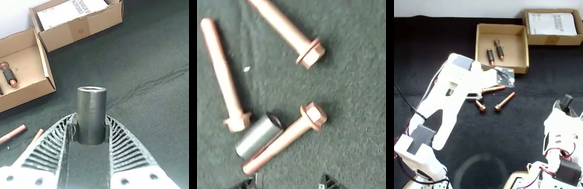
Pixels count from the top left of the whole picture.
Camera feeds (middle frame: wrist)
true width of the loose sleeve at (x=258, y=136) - 1.7 cm
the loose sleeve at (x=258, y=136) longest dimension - 3.7 cm
